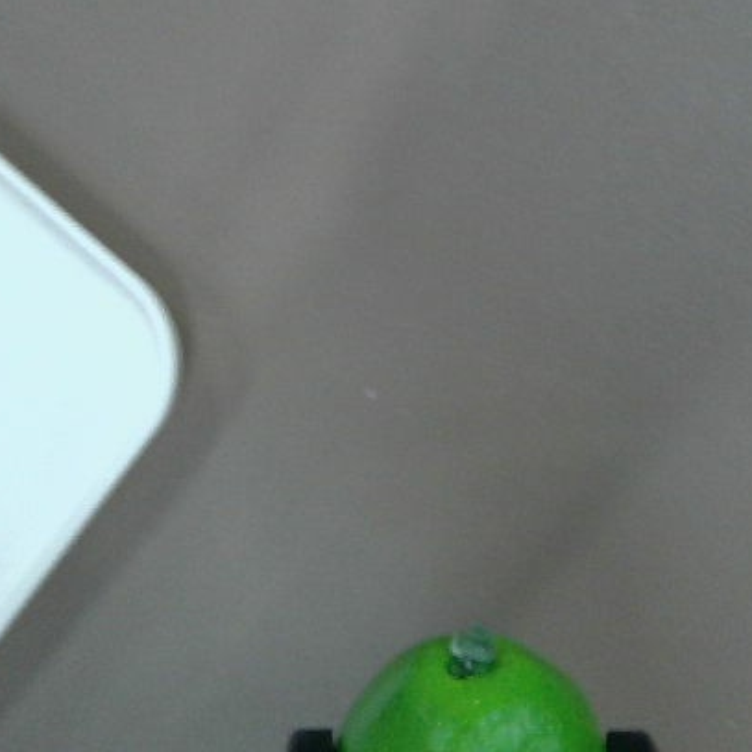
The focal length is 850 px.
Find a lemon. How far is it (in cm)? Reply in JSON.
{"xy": [470, 691], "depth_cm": 14.4}
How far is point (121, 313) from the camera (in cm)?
28.3
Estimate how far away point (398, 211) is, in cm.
26.2
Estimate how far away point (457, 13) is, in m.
0.254
